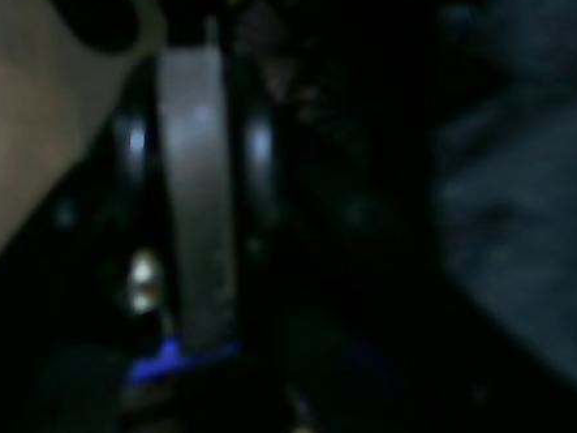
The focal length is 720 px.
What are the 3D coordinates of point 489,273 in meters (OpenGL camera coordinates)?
(0.044, -0.012, -0.165)

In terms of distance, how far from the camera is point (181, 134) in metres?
0.094

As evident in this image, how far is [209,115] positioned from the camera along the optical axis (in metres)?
0.095

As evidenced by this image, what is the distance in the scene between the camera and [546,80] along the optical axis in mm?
167

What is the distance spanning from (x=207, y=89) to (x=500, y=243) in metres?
0.092

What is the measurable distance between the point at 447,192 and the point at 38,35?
1132mm

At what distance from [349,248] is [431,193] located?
9.8cm

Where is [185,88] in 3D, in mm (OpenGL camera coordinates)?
(-14, 18, -96)

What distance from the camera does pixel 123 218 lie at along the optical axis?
89 millimetres

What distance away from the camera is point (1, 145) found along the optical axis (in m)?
1.153

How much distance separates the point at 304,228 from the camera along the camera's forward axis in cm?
8.8

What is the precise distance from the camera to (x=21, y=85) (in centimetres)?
115.5

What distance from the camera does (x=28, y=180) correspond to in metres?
1.130

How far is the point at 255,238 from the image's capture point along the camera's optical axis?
0.096m

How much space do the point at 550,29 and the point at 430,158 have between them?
0.040 metres

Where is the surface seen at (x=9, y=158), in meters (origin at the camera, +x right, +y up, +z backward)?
(-0.465, 0.097, -1.145)
